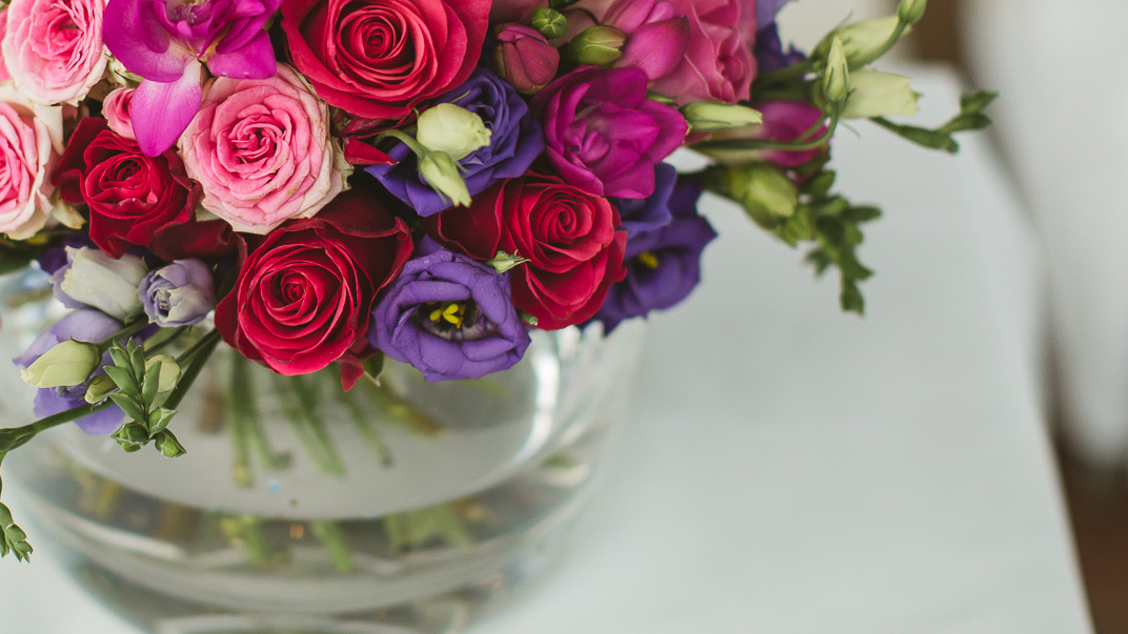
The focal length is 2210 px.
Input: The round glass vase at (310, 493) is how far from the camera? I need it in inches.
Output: 25.2 in
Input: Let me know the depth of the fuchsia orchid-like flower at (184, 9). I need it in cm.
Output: 55.1 cm
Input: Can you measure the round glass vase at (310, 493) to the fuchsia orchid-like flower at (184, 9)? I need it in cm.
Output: 16.6 cm
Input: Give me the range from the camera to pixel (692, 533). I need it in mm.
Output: 734 mm
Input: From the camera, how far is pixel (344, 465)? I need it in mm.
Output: 644 mm
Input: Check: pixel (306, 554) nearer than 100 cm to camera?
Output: yes
